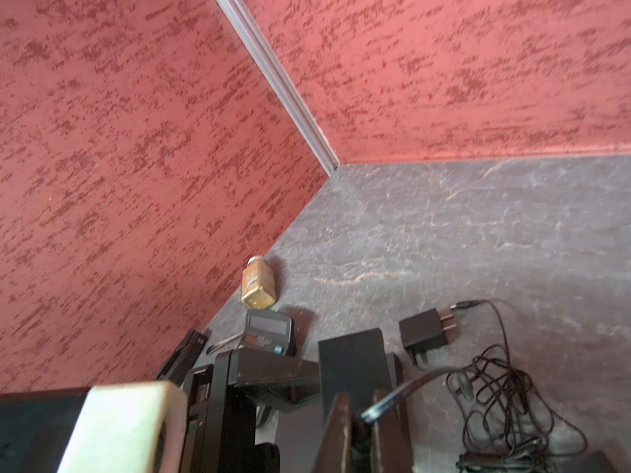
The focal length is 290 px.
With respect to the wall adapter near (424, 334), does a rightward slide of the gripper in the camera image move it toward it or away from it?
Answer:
toward it
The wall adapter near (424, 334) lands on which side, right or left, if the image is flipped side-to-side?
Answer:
left
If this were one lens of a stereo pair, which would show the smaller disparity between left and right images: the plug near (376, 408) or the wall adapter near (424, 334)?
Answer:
the wall adapter
